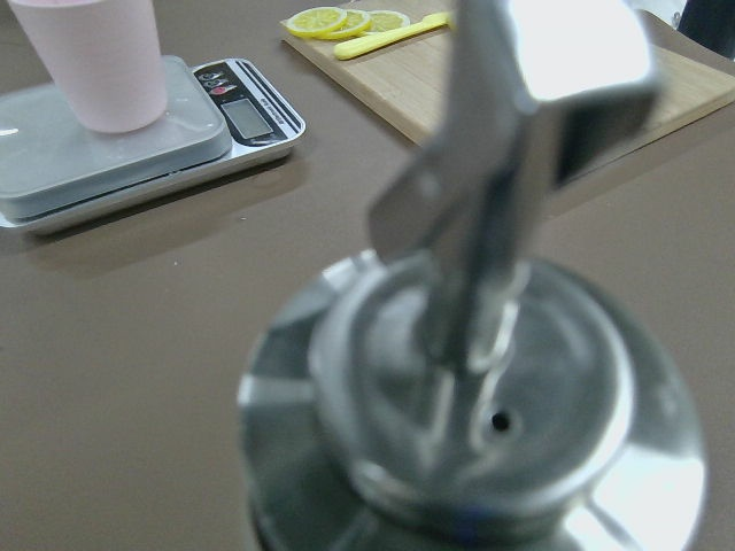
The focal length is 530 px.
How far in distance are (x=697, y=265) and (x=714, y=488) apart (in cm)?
13.2

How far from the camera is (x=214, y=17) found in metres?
0.574

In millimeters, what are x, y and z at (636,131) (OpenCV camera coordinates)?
(38, -20, 75)

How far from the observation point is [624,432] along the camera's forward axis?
110 mm

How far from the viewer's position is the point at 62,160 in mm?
325

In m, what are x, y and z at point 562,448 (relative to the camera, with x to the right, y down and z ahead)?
(0.038, 0.035, 0.106)

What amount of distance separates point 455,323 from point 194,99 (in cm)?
32.8

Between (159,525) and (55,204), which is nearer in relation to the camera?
(159,525)

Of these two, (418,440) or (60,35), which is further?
(60,35)

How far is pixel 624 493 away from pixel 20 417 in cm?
25.6

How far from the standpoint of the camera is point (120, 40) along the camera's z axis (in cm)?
29.7

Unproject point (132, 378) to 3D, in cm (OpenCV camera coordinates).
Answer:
(-11.5, 5.1, 25.9)

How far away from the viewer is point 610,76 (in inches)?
2.65

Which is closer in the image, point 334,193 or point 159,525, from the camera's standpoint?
point 159,525

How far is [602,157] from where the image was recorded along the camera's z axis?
0.077m

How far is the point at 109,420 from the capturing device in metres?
0.243

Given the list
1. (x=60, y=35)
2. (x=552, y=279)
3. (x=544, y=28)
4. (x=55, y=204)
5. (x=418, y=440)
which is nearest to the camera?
(x=544, y=28)

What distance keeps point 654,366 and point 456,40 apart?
10.6cm

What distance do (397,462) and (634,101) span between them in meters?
0.074

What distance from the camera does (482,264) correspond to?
0.300ft

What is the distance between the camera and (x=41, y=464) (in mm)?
230

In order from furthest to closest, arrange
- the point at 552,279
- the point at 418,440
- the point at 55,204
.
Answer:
the point at 55,204 → the point at 552,279 → the point at 418,440

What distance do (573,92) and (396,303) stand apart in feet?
0.226
